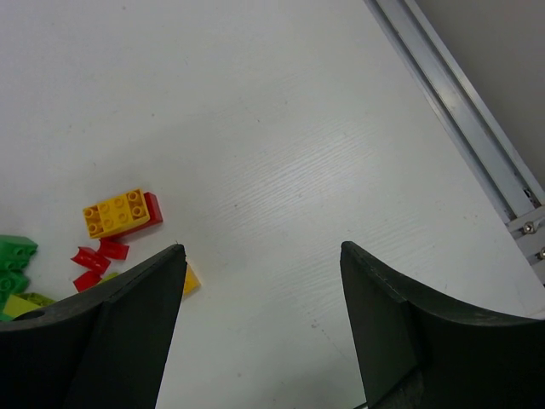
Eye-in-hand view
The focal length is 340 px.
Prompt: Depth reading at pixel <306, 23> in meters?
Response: Approx. 0.396 meters

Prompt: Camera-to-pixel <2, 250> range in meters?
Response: Approx. 0.332 meters

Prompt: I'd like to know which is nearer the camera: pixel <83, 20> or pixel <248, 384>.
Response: Pixel <248, 384>

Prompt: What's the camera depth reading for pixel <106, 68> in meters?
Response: Approx. 0.405 meters

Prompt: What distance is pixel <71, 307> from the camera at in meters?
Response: Approx. 0.081 meters

